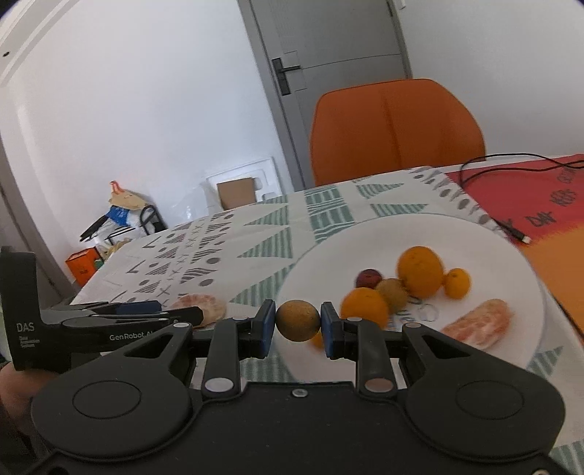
Where along the depth axis is the spot at pixel (445,192), counting from the camera? Give it in centimeters. Leave out the unit.
33.4

How far away from the viewer does the spot at pixel (218,243) sit? Give it in centimeters. Leave out the unit.
39.6

please estimate depth for the spot at pixel (360,50)
Give it in centimeters. Leave out the unit.
126.7

camera distance: the spot at pixel (184,108) less than the spot at pixel (365,194)? Return a boolean.
False

I want to know how far the spot at pixel (394,18) is from the camera. Give it in centimeters. Leave out the unit.
112.3

What is the Euclidean distance between the spot at pixel (184,108) and the spot at pixel (218,243)? Give it in centimeters. Leave out the unit.
146.1

